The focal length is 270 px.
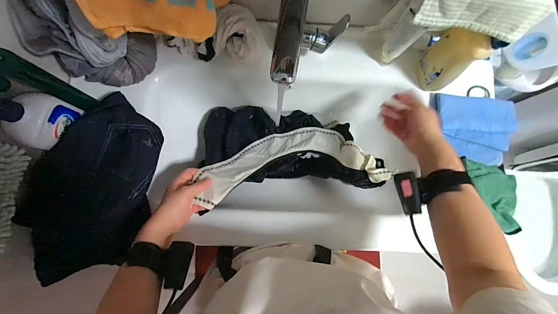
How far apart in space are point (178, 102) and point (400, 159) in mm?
513

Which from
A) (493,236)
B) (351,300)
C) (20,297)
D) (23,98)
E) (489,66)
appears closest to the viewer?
(351,300)

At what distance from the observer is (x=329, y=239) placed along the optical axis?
578mm

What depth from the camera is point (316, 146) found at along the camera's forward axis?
2.005 feet

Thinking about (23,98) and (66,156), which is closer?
(23,98)

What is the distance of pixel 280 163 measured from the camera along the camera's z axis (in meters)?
0.624

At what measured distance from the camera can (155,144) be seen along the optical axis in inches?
20.81

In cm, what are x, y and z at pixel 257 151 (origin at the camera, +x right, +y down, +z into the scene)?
(-4.9, -1.3, 61.6)

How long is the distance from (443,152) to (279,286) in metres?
0.319

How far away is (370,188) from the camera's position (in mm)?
615

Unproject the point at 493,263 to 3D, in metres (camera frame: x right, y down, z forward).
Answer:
(0.265, 0.131, 0.328)

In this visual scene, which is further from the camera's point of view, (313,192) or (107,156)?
(313,192)

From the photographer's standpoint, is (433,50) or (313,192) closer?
(433,50)

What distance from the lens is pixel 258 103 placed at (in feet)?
2.177

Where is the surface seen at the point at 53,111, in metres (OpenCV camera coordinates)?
(-0.364, -0.074, 0.429)

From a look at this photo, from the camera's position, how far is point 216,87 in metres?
0.642

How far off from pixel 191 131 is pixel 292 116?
244 mm

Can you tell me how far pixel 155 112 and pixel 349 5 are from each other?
0.460m

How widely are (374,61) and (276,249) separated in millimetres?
443

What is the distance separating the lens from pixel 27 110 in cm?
39.6

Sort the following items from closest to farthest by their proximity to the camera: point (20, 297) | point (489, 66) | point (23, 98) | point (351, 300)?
point (351, 300) → point (23, 98) → point (20, 297) → point (489, 66)

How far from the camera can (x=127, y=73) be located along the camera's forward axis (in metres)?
0.515

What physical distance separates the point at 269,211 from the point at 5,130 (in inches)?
18.32
